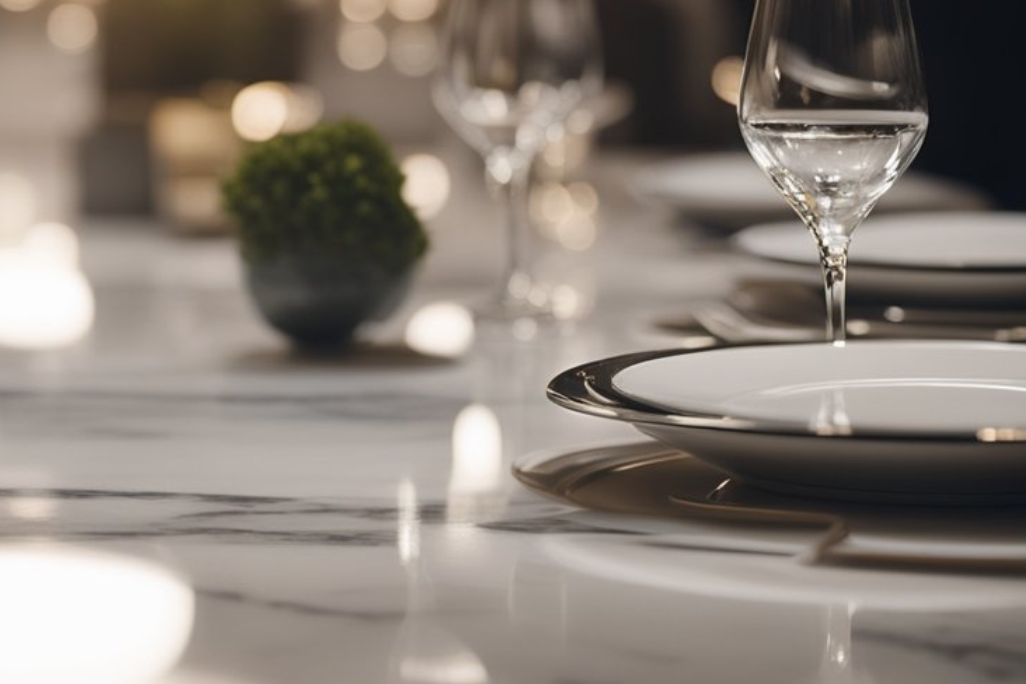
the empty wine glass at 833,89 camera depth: 1.48 metres
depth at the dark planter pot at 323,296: 1.81 metres
